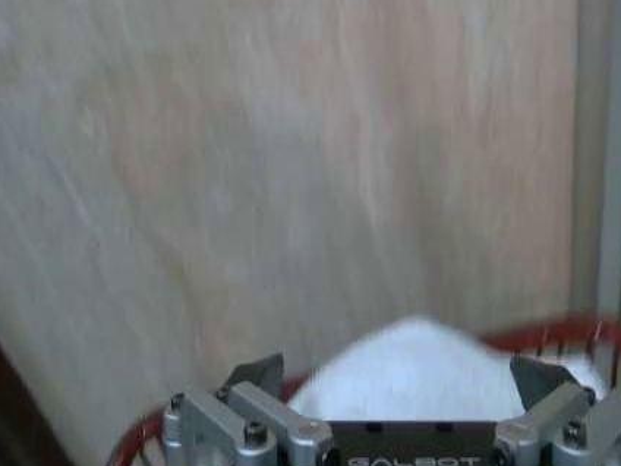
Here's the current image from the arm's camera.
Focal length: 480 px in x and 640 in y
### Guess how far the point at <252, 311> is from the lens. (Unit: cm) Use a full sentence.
The estimated depth of the point at <252, 311> from the camera is 43.3 cm.

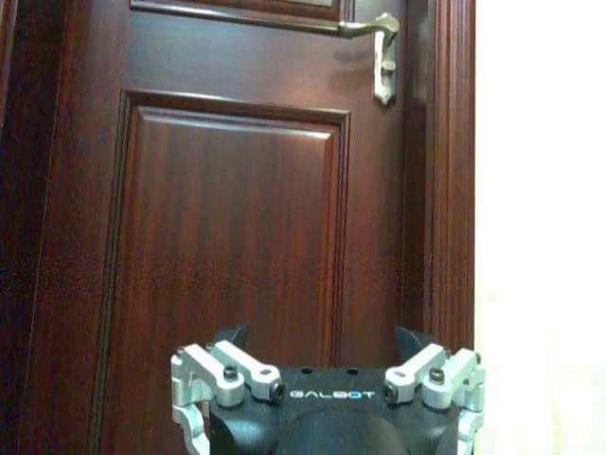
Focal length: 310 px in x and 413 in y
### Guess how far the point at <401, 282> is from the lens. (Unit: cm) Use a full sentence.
The estimated depth of the point at <401, 282> from the camera is 58.5 cm.

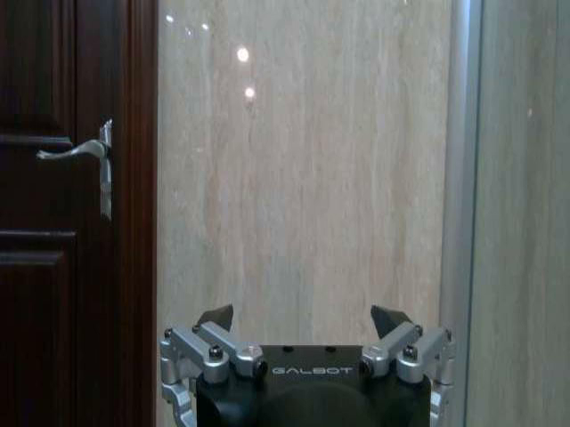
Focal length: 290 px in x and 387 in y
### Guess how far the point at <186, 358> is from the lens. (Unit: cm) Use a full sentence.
The estimated depth of the point at <186, 358> from the camera is 14.5 cm.

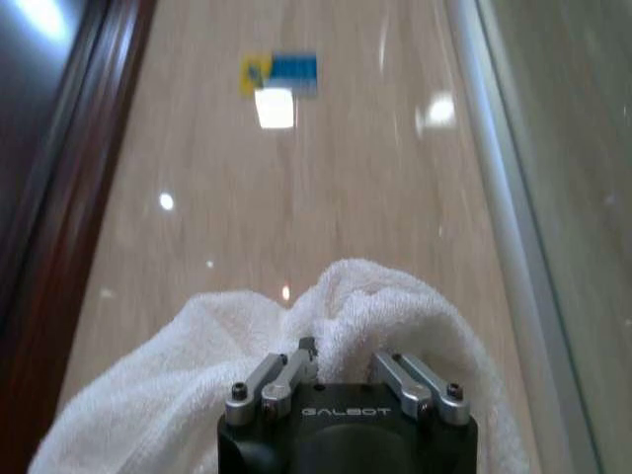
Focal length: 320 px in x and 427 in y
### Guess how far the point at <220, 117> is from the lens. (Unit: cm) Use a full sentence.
The estimated depth of the point at <220, 117> from the camera is 36.2 cm.

